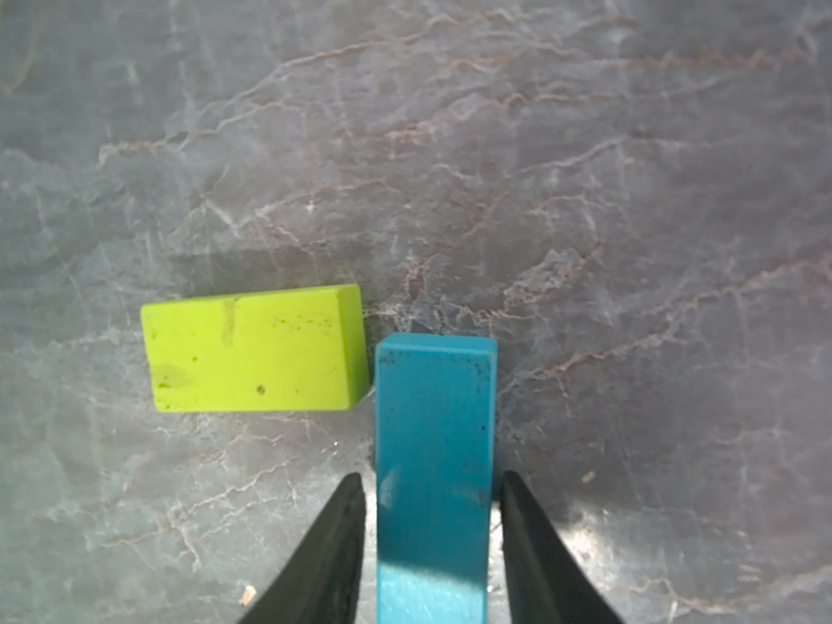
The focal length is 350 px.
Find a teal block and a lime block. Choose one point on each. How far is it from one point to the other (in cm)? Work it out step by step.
Teal block: at (434, 432), depth ≈ 8.3 cm
Lime block: at (255, 351), depth ≈ 9.2 cm
Offset across the image ≈ 5.0 cm
Depth offset = 9.2 - 8.3 = 0.9 cm
Total distance = sqrt(offset across the image^2 + depth offset^2) = sqrt(5.0^2 + 0.9^2) = 5.1 cm
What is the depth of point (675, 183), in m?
0.08
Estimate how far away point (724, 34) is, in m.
0.08
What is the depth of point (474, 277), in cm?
9.5
